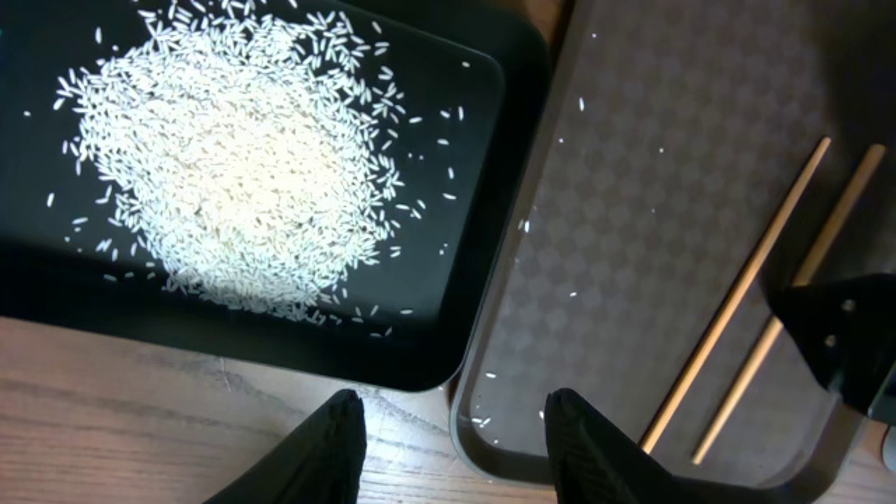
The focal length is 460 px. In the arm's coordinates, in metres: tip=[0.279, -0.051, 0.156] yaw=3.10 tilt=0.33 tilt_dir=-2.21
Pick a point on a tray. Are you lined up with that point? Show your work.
Tray: pixel (450, 34)
Spot straight below the gripper: (394, 259)
Error right in the image ≈ 0.028 m
Error up in the image ≈ 0.116 m
Image right, in the arm's axes = (cos(yaw), sin(yaw)) = (cos(3.10), sin(3.10)) = (-0.999, 0.042)
Image up, in the arm's axes = (-sin(yaw), cos(yaw)) = (-0.042, -0.999)
Move = error right × image right + error up × image up = 0.028 × (-0.999, 0.042) + 0.116 × (-0.042, -0.999) = (-0.033, -0.115) m
New position = tip + move = (0.279, -0.051) + (-0.033, -0.115) = (0.246, -0.166) m
Distance to move = √((-0.033)² + (-0.115)²) = 0.120 m
Lined up (within 0.02 m)? 0.120 ≥ 0.02, so no
